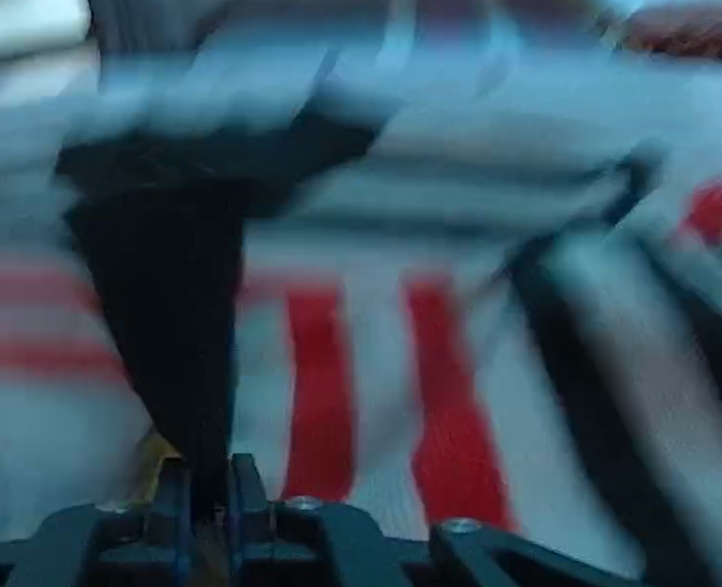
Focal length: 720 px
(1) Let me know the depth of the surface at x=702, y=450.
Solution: 18.2 cm
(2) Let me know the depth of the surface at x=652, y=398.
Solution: 19.7 cm
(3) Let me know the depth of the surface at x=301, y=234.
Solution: 28.4 cm
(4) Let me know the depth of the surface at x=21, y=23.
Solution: 314.6 cm
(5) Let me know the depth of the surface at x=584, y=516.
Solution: 17.3 cm
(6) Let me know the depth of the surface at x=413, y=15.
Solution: 151.3 cm
